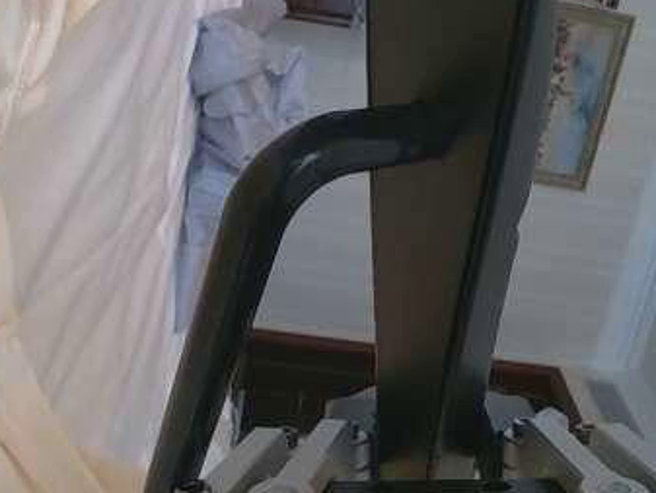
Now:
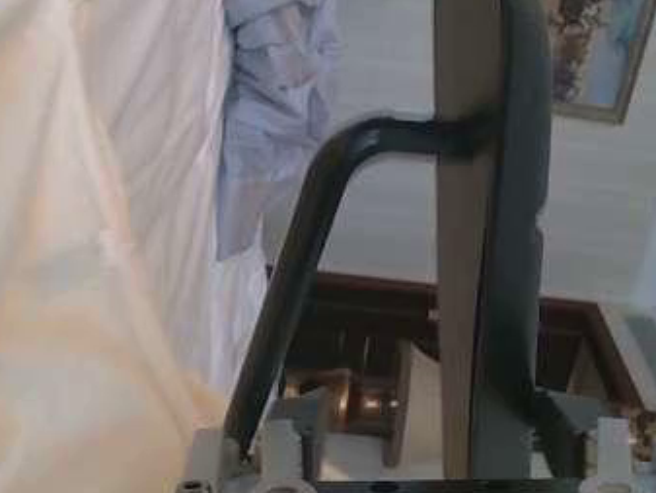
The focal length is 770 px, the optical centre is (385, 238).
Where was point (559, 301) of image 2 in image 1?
[520, 364]
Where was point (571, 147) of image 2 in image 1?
[534, 211]
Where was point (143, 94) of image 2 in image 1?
[101, 170]
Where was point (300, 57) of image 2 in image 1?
[266, 126]
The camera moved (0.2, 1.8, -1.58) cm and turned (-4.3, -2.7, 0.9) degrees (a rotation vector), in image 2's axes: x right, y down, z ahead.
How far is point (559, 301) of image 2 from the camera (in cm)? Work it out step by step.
Same point in image 1: (520, 364)
Lens distortion: small
Corrected for the turn = (520, 364) rotated by (4.3, 2.7, -0.9) degrees = (558, 304)
Disparity in y = 304 - 301 = 3 px, too small to triangulate
Depth by eye ≈ 392.1 cm
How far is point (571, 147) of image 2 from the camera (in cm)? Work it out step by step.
Same point in image 1: (534, 211)
Lens distortion: small
Corrected for the turn = (534, 211) rotated by (4.3, 2.7, -0.9) degrees = (572, 150)
Disparity in y = 150 - 147 = 3 px, too small to triangulate
Depth by eye ≈ 359.1 cm
